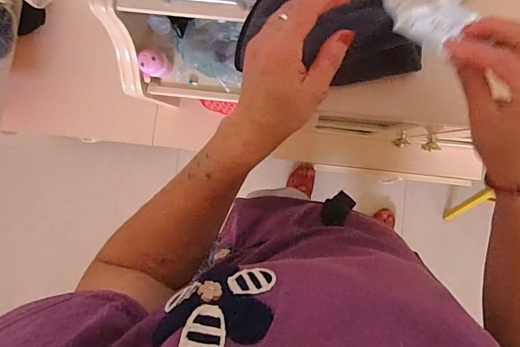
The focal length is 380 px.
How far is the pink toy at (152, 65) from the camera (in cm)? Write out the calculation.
Edge pixels: (137, 65), (172, 65)
Real size: about 6.8 cm
Size in the image = 172 - 137 = 35 px
Distance from the camera = focal length * real size / size in the image = 380 * 6.8 / 35 = 73.8 cm
